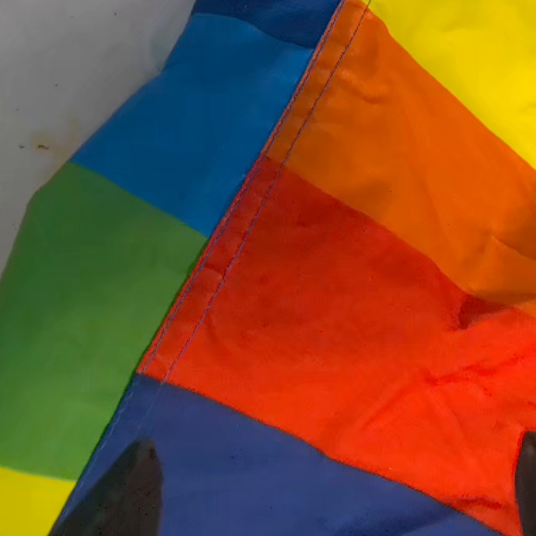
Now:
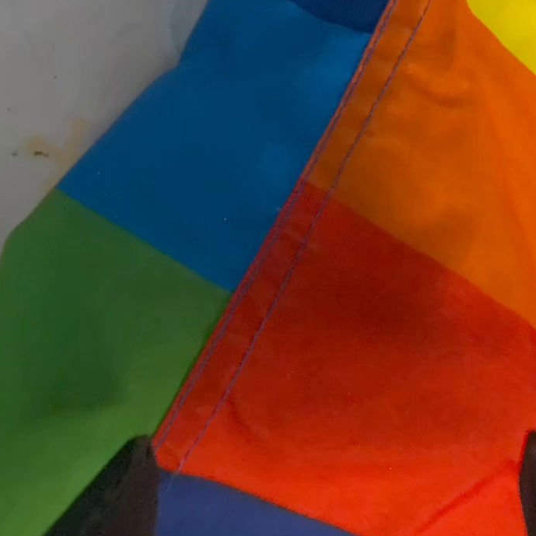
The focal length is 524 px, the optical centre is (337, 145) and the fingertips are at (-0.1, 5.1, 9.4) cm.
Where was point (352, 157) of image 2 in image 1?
[299, 138]
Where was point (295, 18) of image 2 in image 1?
[255, 37]
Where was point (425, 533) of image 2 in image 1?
[361, 437]
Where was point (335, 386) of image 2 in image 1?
[288, 310]
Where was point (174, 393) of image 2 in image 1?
[163, 314]
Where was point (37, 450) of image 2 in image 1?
[56, 356]
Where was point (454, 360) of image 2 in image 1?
[379, 290]
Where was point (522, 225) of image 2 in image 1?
[433, 196]
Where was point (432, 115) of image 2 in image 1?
[360, 109]
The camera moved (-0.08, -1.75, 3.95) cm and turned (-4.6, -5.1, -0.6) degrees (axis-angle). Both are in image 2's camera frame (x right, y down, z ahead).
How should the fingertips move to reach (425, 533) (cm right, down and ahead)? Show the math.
Same point in image 1: (361, 437)
Lens distortion: small
Corrected for the turn = (361, 437) rotated by (4.6, 5.1, 0.6) degrees = (403, 387)
Disparity in y = 387 − 533 = -146 px
Pixels from centre = 387 − 145 = 242 px
Depth = (focal length × move down − pixels from centre × move ahead) / disparity = (524 × (-1.75) − 242 × 3.95) / (-146) = (-917 − 955.9) / (-146) = -1872.9 / (-146) = 12.8 cm
Right of the camera ≈ 2.2 cm
Down from the camera ≈ 8.8 cm
Offset = (right, down, depth) − fingertips = (2.2, 8.8, 12.8) − (-0.1, 5.1, 9.4) = (2.3, 3.7, 3.4) cm
Would the fingertips close on that exact spot? no
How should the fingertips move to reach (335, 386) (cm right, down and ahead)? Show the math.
Same point in image 1: (288, 310)
Lens distortion: small
Corrected for the turn = (288, 310) rotated by (4.6, 5.1, 0.6) degrees = (334, 264)
Disparity in y = 264 − 386 = -122 px
Pixels from centre = 264 − 145 = 119 px
Depth = (focal length × move down − pixels from centre × move ahead) / disparity = (524 × (-1.75) − 119 × 3.95) / (-122) = (-917 − 470.05) / (-122) = -1387.05 / (-122) = 11.4 cm
Right of the camera ≈ 0.0 cm
Down from the camera ≈ 4.9 cm
Offset = (right, down, depth) − fingertips = (0.0, 4.9, 11.4) − (-0.1, 5.1, 9.4) = (0.1, -0.2, 2.0) cm
Would the fingertips close on that exact spot? no
